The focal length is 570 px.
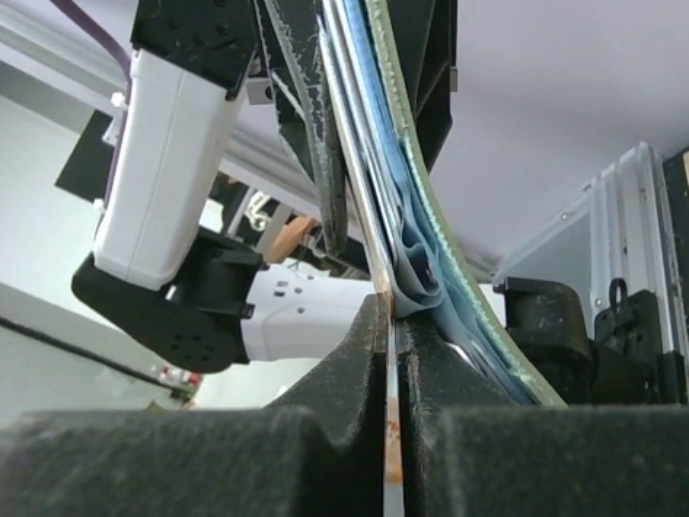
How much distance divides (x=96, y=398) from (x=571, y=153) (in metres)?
2.73

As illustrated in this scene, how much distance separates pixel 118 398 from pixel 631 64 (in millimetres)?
2835

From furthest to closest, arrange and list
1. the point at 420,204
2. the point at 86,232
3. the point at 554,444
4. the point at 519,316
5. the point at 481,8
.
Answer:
the point at 86,232, the point at 481,8, the point at 519,316, the point at 420,204, the point at 554,444

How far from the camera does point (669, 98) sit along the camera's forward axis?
1.830ft

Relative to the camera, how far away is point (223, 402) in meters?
2.81

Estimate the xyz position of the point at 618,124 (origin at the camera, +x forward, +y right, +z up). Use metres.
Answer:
(0.600, 0.302, 0.148)

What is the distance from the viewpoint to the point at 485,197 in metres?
0.74

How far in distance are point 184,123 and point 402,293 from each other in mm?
257

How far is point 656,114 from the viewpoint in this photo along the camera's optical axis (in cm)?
57.8

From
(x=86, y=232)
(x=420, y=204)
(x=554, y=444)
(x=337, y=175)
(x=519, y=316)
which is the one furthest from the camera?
(x=86, y=232)

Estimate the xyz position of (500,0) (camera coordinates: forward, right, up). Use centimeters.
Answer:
(52.8, 14.9, 24.7)

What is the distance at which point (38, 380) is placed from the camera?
277.8cm

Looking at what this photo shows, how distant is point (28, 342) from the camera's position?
111.48 inches

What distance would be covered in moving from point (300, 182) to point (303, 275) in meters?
0.33

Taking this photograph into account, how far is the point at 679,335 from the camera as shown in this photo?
1.513 feet

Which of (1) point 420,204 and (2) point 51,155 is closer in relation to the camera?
(1) point 420,204

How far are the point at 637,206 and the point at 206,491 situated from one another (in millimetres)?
635

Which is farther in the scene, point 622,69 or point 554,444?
point 622,69

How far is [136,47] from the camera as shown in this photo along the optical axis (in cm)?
30.4

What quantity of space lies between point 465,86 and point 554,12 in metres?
0.12

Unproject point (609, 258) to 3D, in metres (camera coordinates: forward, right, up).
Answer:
(0.580, 0.280, 0.000)

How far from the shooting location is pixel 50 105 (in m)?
3.11

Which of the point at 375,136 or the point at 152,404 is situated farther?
the point at 152,404
